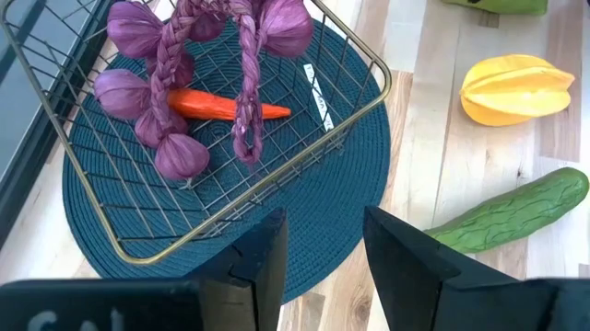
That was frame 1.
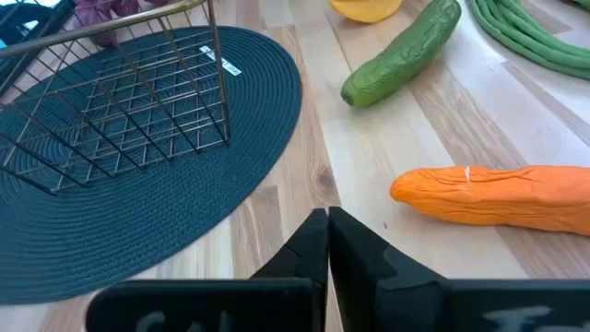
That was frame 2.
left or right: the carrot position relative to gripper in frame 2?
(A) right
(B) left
A
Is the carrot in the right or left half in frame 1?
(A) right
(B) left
B
